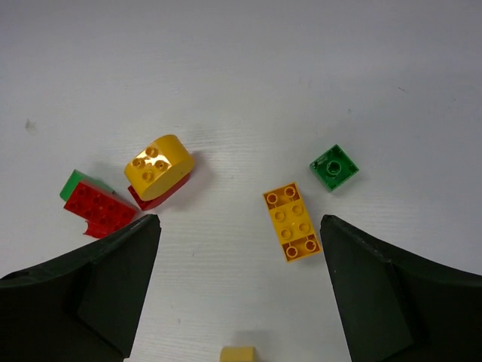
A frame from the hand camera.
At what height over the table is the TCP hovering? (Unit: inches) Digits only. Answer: 6
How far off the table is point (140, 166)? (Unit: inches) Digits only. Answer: 2
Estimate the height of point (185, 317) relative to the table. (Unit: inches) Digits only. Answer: 0
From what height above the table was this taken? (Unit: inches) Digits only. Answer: 12
